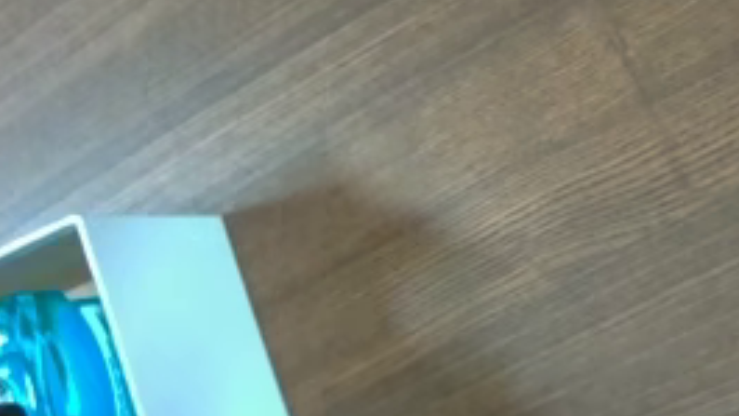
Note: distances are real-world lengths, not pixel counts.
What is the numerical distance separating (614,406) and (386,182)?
140mm

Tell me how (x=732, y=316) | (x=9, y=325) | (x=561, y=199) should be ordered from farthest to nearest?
1. (x=561, y=199)
2. (x=732, y=316)
3. (x=9, y=325)

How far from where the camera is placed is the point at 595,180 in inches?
15.03

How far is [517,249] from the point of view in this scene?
394mm

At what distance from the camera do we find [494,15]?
400 millimetres

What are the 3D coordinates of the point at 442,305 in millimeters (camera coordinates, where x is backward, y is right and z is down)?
(-406, 33, 43)

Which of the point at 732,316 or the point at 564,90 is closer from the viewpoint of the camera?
the point at 732,316

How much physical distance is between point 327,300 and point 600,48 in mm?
168

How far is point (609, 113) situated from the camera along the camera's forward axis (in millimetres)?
380

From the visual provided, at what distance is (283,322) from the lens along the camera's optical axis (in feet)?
1.427

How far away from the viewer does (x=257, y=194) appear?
1.449 feet

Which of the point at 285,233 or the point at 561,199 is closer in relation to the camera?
the point at 561,199

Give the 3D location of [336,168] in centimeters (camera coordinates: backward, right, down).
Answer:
(-42.7, -1.4, -1.9)

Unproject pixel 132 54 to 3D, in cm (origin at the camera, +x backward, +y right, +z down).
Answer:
(-47.0, -11.7, -7.8)

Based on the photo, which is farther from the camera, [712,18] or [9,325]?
[712,18]

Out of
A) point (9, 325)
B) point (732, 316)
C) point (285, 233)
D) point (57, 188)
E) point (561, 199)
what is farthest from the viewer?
point (57, 188)

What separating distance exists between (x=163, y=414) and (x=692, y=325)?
0.684 ft

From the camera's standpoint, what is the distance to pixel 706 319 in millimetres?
363

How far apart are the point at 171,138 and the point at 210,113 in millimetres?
24

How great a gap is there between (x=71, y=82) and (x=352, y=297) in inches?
7.42

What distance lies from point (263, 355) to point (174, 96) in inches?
5.28

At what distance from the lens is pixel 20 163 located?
0.493 metres

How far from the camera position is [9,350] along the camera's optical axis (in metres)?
0.324
